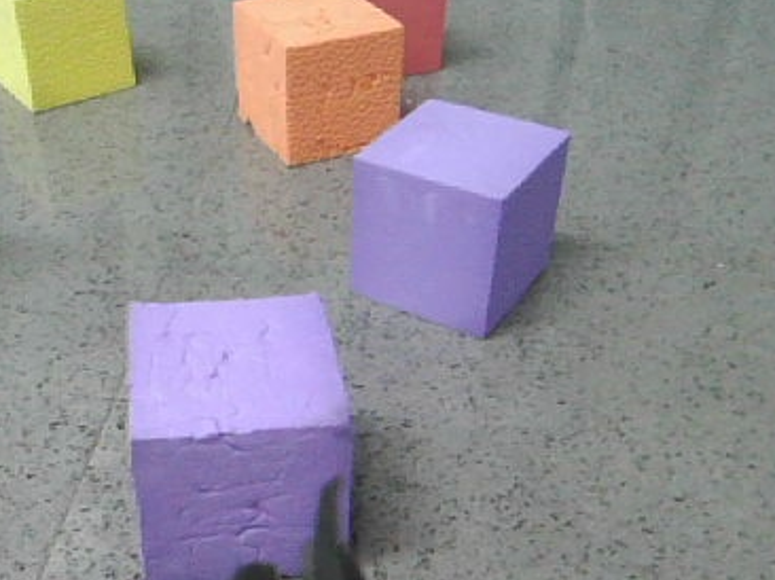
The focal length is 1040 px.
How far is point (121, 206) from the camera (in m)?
0.472
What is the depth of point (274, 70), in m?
0.481
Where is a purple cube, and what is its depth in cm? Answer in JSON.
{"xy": [458, 189], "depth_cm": 35.9}
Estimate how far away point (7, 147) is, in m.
0.518
